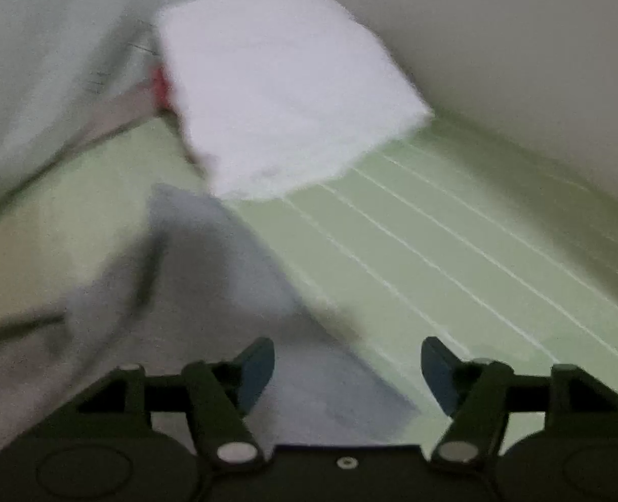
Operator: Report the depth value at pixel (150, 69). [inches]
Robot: 18.2 in
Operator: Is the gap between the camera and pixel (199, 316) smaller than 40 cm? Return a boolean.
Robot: True
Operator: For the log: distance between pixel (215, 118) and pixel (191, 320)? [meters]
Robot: 0.189 m
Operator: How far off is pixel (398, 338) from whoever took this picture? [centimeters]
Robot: 22.0 cm
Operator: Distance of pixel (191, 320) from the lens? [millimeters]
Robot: 244 mm
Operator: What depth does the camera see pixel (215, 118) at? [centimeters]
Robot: 32.9 cm
